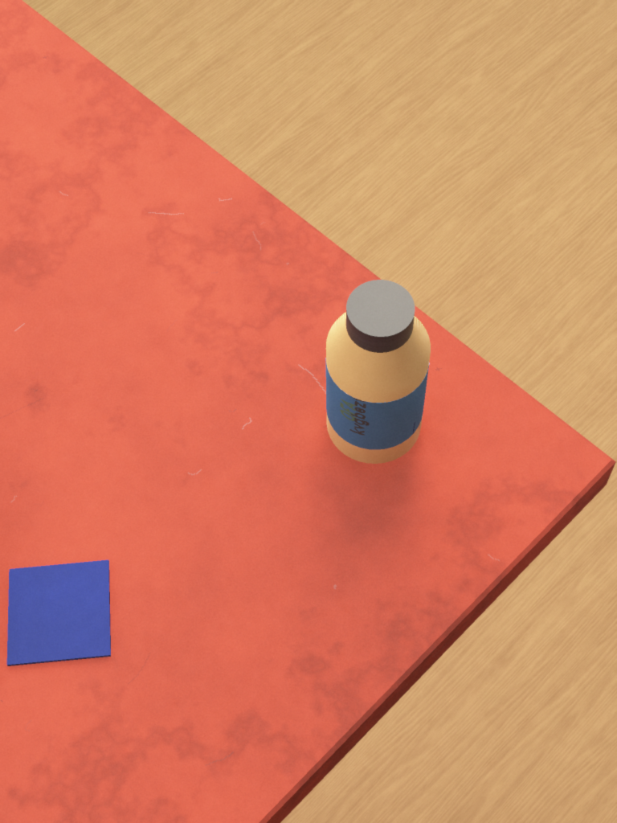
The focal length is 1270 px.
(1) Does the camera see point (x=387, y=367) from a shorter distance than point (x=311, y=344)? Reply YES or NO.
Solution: YES
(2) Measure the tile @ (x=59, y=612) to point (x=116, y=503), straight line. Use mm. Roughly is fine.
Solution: 61 millimeters
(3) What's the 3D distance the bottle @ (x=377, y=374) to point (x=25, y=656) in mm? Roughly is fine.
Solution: 207 millimeters
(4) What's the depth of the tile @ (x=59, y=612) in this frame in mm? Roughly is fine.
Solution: 596 millimeters
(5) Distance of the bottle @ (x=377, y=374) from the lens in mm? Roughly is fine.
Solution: 567 millimeters
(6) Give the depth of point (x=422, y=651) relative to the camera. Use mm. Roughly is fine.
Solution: 586 millimeters
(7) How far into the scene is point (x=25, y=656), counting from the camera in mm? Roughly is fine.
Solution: 585 millimeters
